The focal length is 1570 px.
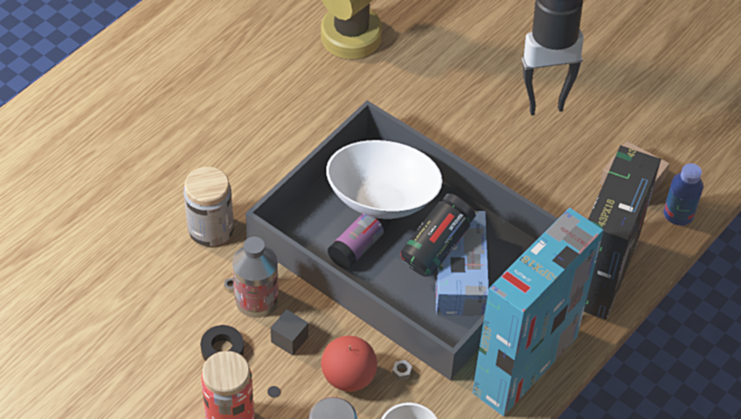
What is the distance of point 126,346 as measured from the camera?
92.78 inches

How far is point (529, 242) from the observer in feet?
8.17

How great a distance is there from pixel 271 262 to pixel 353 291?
0.13m

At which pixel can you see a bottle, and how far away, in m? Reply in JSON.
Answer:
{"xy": [684, 195], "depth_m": 2.463}

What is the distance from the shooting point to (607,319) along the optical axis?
2.41 m

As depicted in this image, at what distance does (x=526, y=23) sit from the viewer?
2.78 meters

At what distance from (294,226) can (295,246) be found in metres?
0.12

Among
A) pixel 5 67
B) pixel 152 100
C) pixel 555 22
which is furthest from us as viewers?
pixel 5 67

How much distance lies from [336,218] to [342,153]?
0.11 meters

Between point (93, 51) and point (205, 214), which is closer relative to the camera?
point (205, 214)

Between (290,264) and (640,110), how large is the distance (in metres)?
0.68

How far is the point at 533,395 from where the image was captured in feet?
7.63

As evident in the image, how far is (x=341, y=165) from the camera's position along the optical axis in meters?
2.49

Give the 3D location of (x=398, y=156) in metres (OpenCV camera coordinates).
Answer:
(0.045, -0.085, 2.519)

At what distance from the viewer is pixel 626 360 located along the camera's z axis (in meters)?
3.29

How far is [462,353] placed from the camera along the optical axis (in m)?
2.31

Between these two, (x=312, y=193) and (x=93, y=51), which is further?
(x=93, y=51)

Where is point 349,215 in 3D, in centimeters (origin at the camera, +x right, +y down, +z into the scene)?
(-3.4, 0.9, 251.3)
